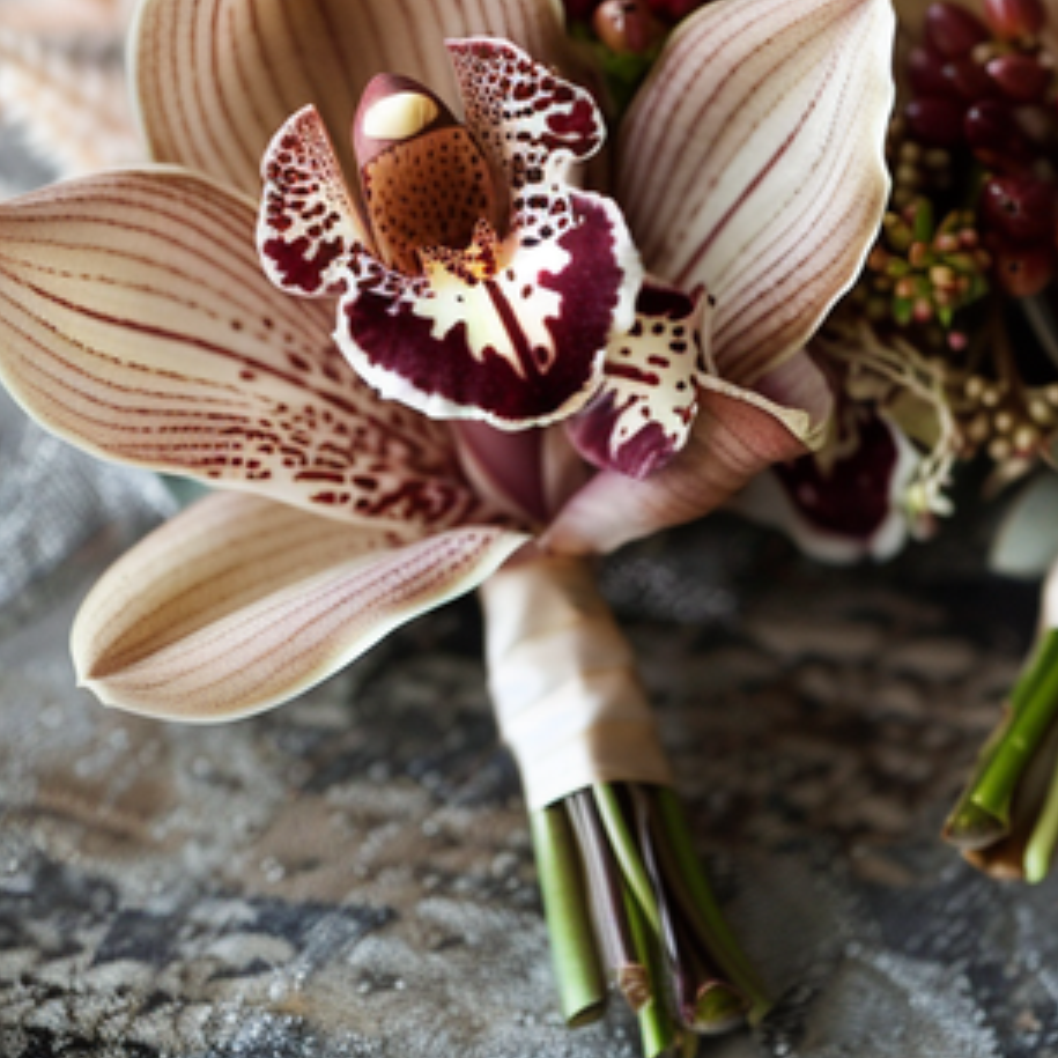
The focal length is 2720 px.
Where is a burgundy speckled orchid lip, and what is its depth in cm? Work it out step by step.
Pixel: (459, 241)
Endpoints: (313, 109), (591, 397)
Apparent span = sqrt((591 - 313)**2 + (397 - 109)**2) = 400 px
Physical span ~ 3.2 cm
Distance from the camera = focal length * physical span / apparent span = 2720 * 3.2 / 400 = 21.8 cm
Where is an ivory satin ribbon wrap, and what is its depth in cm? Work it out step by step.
Pixel: (567, 681)
Endpoints: (518, 556), (601, 778)
Apparent span = sqrt((601 - 518)**2 + (778 - 556)**2) = 237 px
Physical span ~ 2.1 cm
Distance from the camera = focal length * physical span / apparent span = 2720 * 2.1 / 237 = 24.1 cm
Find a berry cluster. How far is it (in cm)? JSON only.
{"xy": [1018, 143], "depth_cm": 24.3}
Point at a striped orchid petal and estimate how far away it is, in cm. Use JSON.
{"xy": [175, 348], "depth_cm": 22.8}
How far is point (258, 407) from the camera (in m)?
0.230
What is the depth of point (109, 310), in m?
0.224
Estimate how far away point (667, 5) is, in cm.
23.4
